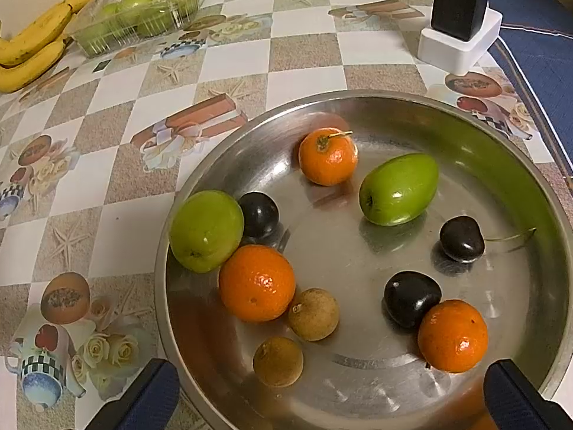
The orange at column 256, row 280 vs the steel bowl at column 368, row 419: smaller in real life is the orange.
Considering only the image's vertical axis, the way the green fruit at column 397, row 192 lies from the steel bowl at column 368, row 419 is up.
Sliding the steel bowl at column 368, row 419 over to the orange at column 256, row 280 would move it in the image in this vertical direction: up.
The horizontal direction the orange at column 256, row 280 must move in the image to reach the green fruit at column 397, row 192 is right.
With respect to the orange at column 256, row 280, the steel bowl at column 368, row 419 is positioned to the right in the frame.
